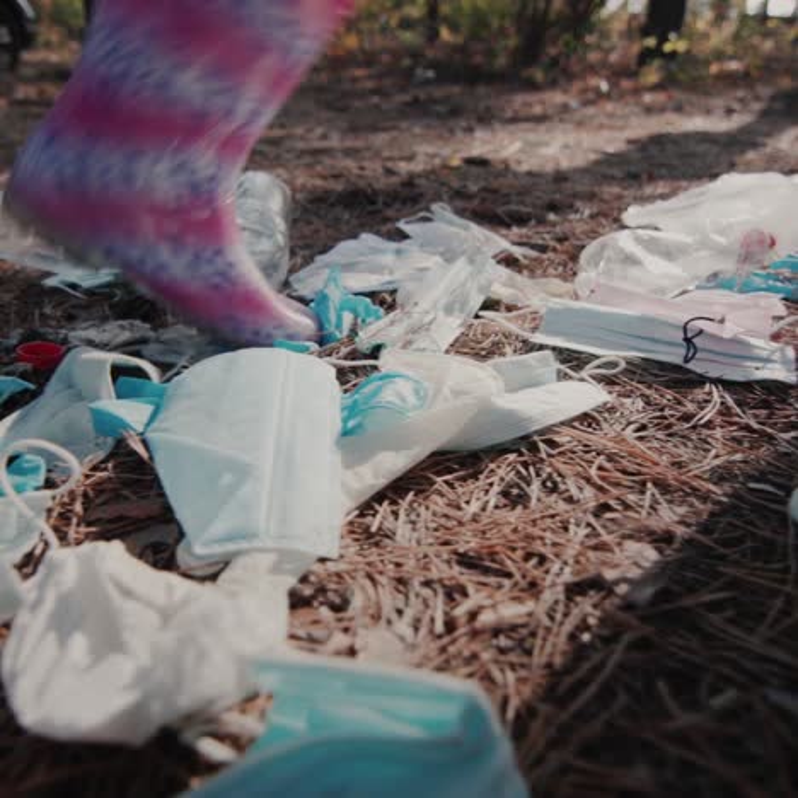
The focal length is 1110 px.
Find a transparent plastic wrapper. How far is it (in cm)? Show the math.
Location: (433, 307)
Edge pixels: (362, 350), (491, 265)
Size in the image = sqrt((491 - 362)**2 + (350 - 265)**2) = 154 px
True size ~ 12.9 cm
Depth = focal length * true size / size in the image = 1110 * 12.9 / 154 = 93.0 cm
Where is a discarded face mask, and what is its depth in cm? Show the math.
Location: (248, 454)
Edge pixels: (183, 374), (331, 556)
Size in the image = sqrt((331 - 183)**2 + (556 - 374)**2) = 235 px
True size ~ 14.1 cm
Depth = focal length * true size / size in the image = 1110 * 14.1 / 235 = 66.6 cm
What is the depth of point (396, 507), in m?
0.682
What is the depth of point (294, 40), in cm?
75.3
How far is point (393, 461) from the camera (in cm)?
68.6
